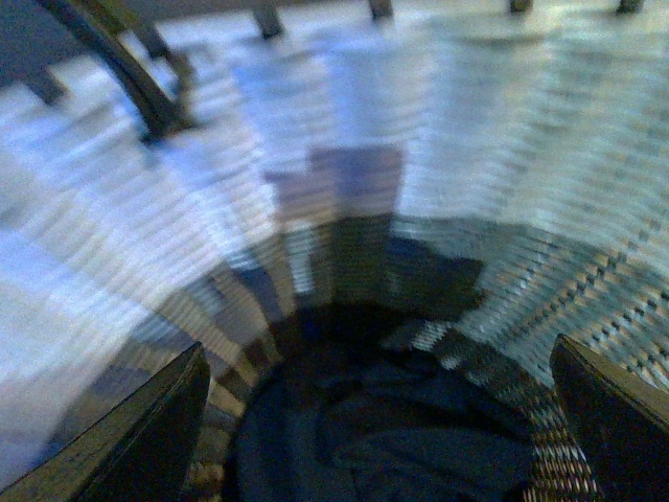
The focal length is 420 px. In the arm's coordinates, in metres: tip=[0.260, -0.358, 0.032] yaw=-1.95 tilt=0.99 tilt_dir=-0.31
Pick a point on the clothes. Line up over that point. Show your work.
Clothes: at (386, 439)
Spot straight below the gripper: (373, 427)
Gap right in the picture ≈ 0.010 m
Gap up in the picture ≈ -0.009 m
Picture right, in the arm's axes = (cos(yaw), sin(yaw)) = (cos(-1.95), sin(-1.95)) = (-0.370, -0.929)
Picture up, in the arm's axes = (-sin(yaw), cos(yaw)) = (0.929, -0.370)
Move = gap right × picture right + gap up × picture up = 0.010 × (-0.370, -0.929) + (-0.009) × (0.929, -0.370) = (-0.012, -0.006) m
Goal = tip + move = (0.260, -0.358) + (-0.012, -0.006) = (0.248, -0.364) m
Length of the move = √((-0.012)² + (-0.006)²) = 0.013 m
Lined up before moving (within 0.02 m)? 0.013 < 0.02, so yes
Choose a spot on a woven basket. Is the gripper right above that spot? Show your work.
Woven basket: at (503, 210)
Spot straight below the gripper: (373, 427)
Gap right in the picture ≈ 0.084 m
Gap up in the picture ≈ 0.115 m
Picture right, in the arm's axes = (cos(yaw), sin(yaw)) = (cos(-1.95), sin(-1.95)) = (-0.370, -0.929)
Picture up, in the arm's axes = (-sin(yaw), cos(yaw)) = (0.929, -0.370)
Move = gap right × picture right + gap up × picture up = 0.084 × (-0.370, -0.929) + 0.115 × (0.929, -0.370) = (0.076, -0.121) m
Goal = tip + move = (0.260, -0.358) + (0.076, -0.121) = (0.336, -0.479) m
Length of the move = √(0.076² + (-0.121)²) = 0.143 m
Lined up (within 0.02 m)? 0.143 ≥ 0.02, so no
